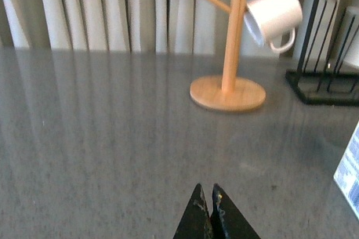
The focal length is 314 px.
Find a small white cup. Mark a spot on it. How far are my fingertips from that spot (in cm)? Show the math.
Where the fingertips would meet: pixel (200, 189), depth ≈ 10.2 cm
Small white cup: pixel (273, 15), depth ≈ 43.8 cm
Forward = object depth − fingertip depth = 43.8 − 10.2 = 33.6 cm
Right of the fingertips ≈ 13.2 cm
Down from the fingertips ≈ -17.3 cm
Total distance = √(forward² + right² + down²) = √(33.6² + 13.2² + (-17.3)²) = 40.0 cm
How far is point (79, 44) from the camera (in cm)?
73.3
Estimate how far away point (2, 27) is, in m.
0.748
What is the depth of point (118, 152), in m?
0.382
